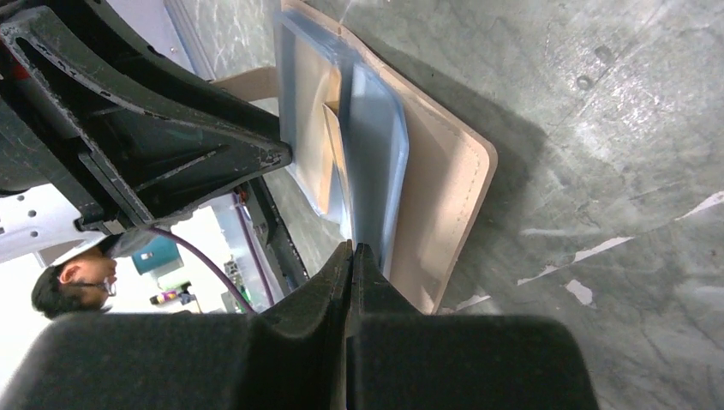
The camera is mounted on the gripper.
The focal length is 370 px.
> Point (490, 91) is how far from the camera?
10.6 centimeters
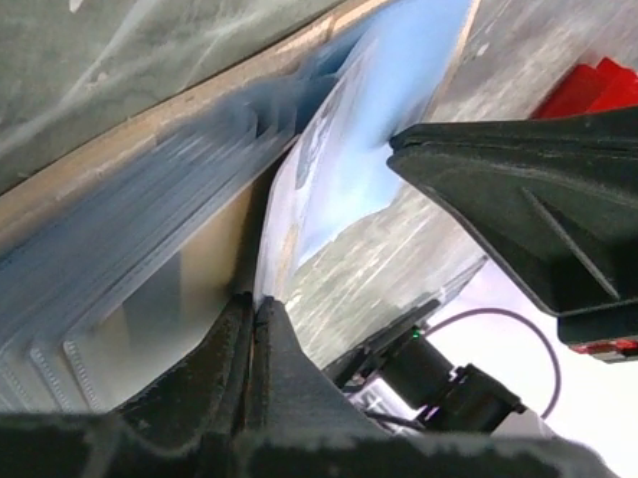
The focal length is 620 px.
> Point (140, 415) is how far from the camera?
7.8 centimeters
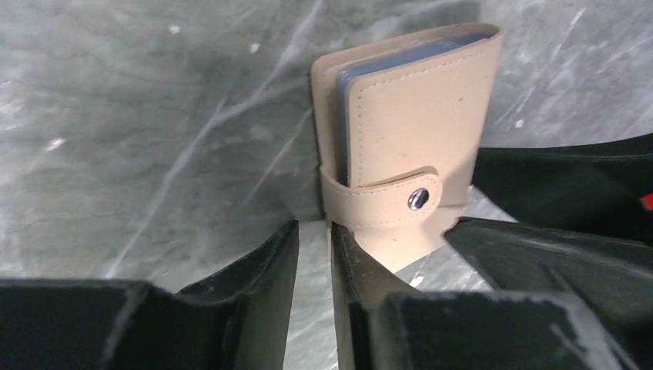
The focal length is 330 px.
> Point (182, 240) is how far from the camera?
12.7 centimeters
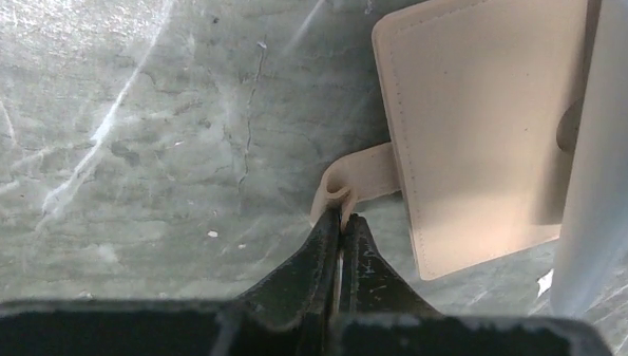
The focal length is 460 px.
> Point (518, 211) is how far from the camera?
15.3 centimeters
